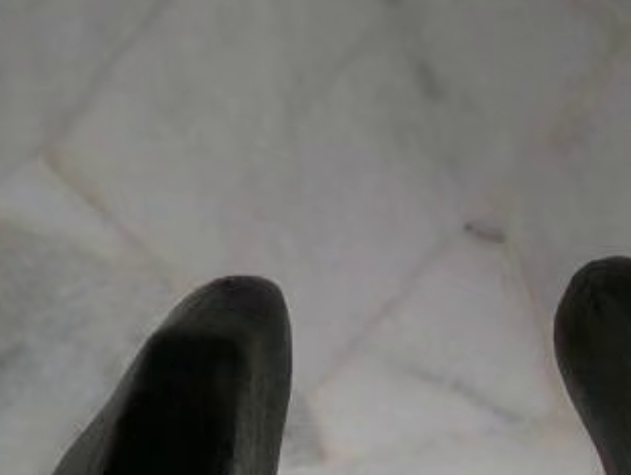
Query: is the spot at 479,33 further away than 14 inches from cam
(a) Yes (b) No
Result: a
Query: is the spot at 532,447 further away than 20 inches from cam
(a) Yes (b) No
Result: a
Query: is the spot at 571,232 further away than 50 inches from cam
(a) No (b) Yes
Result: a
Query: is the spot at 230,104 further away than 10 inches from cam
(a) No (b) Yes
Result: b
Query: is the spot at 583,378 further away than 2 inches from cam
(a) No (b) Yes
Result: b
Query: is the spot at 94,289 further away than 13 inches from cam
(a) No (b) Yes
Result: b
